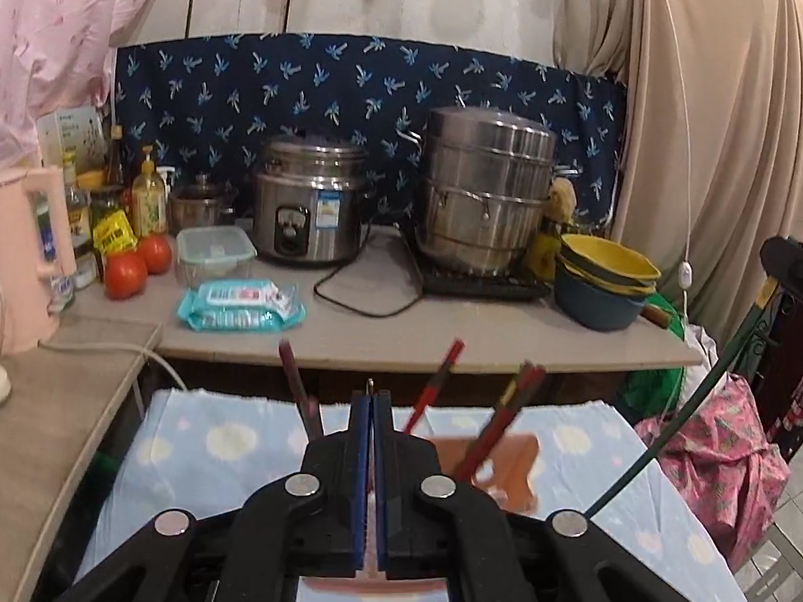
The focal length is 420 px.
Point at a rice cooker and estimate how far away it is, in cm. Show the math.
Pixel: (310, 186)
Opposite edges: (303, 263), (314, 140)
Size in the image = √((314 - 303)² + (263 - 140)²) = 123 px
Actual size ≈ 24.9 cm
Depth = focal length × actual size / size in the image = 420 × 24.9 / 123 = 85.0 cm
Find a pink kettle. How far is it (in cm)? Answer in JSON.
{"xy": [10, 238], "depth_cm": 39.7}
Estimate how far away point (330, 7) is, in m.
0.976
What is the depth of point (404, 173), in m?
1.112
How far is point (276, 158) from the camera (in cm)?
80.2
